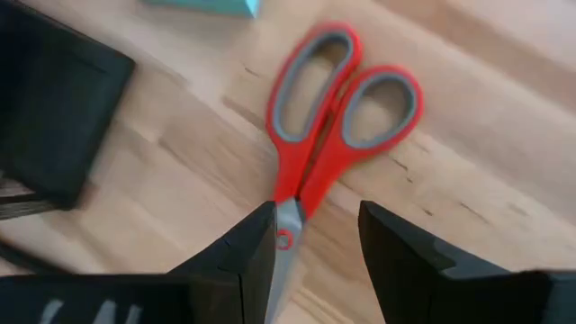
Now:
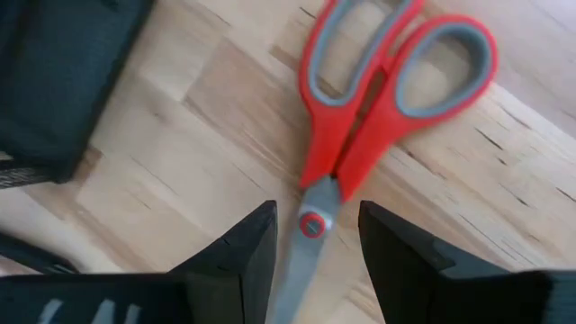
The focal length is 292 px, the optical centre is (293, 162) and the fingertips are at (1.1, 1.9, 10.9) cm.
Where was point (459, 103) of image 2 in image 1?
[391, 137]
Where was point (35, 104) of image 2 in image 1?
[46, 148]
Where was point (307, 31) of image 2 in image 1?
[268, 83]
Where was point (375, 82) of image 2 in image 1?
[325, 123]
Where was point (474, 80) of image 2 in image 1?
[404, 118]
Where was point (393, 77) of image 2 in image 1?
[340, 118]
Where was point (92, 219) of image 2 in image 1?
[92, 238]
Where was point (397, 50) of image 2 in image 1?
[342, 96]
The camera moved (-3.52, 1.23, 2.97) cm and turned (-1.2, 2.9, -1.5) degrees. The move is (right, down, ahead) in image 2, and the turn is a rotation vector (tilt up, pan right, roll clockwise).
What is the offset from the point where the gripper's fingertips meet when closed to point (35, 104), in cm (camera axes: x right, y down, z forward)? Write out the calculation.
Same point in image 1: (46, 148)
Lens distortion: small
With the camera's turn undone = (46, 148) rotated by (1.2, -2.9, 1.5) degrees = (20, 134)
Shift in y = 134 − 104 = 30 px
Pixels from centre = 134 − 162 = -28 px
Depth = (focal length × move down − pixels from centre × move ahead) ÷ shift = (292 × 1.23 − (-28) × 2.97) ÷ 30 = (359.16 − (-83.16)) ÷ 30 = 442.32 ÷ 30 = 14.7 cm
Right of the camera ≈ -13.2 cm
Down from the camera ≈ -2.9 cm
Offset = (right, down, depth) − fingertips = (-13.2, -2.9, 14.7) − (1.1, 1.9, 10.9) = (-14.3, -4.8, 3.8) cm
Between the fingers? no
